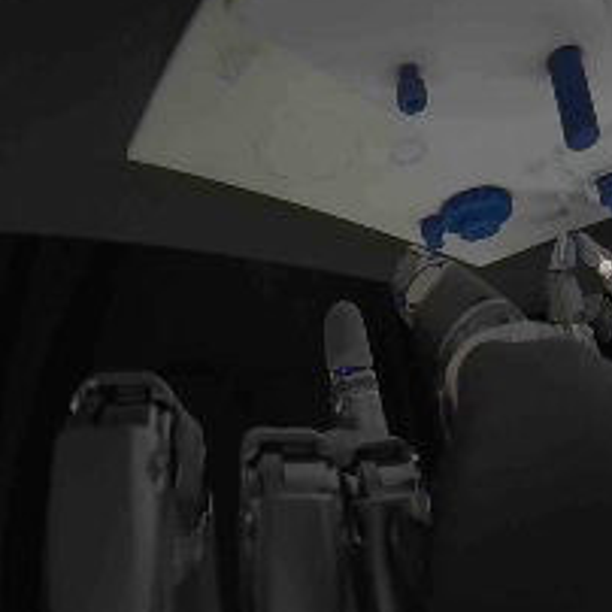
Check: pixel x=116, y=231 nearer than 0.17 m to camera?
No.
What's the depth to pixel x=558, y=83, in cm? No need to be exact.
15 cm.
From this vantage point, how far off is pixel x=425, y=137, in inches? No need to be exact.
9 in.
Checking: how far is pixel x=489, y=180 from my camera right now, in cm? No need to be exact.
28 cm.
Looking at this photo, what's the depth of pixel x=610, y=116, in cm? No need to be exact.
20 cm.
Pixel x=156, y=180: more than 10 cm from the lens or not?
Yes.
